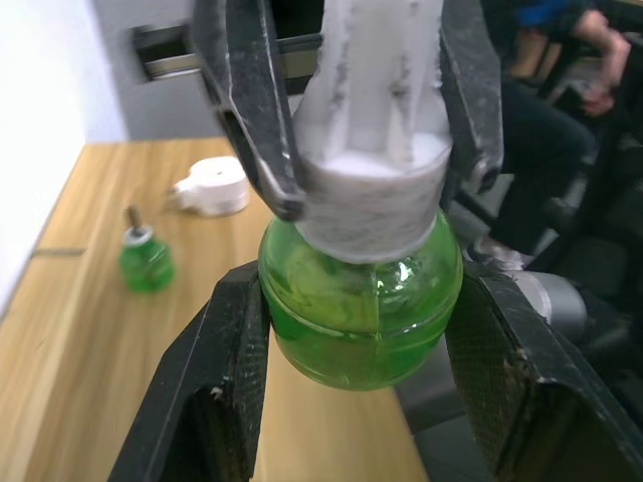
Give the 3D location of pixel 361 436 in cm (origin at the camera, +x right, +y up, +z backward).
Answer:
(2.9, -12.6, -25.0)

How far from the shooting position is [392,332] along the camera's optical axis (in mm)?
69

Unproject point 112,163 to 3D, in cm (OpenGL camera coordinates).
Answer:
(-25.0, 9.2, -48.5)

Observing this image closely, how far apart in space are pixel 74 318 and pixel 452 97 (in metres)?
0.34

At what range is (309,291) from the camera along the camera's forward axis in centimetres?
6.8

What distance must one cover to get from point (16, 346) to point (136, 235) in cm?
11.8

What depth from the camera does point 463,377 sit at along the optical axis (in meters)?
0.08

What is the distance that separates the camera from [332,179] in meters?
0.06

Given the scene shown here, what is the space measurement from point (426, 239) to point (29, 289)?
374mm

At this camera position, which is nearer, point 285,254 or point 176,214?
point 285,254

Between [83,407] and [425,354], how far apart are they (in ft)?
0.88

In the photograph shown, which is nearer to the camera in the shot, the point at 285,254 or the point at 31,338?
the point at 285,254

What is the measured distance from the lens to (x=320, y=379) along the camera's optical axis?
0.08m

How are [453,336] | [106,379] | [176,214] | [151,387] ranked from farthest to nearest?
[176,214] > [106,379] > [453,336] > [151,387]

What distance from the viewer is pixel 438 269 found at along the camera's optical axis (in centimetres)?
6.9

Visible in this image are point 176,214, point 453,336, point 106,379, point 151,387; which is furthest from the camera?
point 176,214

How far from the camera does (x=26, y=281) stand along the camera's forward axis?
1.111ft

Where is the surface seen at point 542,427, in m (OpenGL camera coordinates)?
(0.035, -0.029, -0.060)

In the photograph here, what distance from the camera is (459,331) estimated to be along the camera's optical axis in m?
0.08

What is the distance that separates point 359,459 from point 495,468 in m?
0.20

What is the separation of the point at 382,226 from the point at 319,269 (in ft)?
0.05

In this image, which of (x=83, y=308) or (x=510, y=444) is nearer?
(x=510, y=444)

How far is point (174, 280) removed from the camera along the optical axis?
0.34 metres
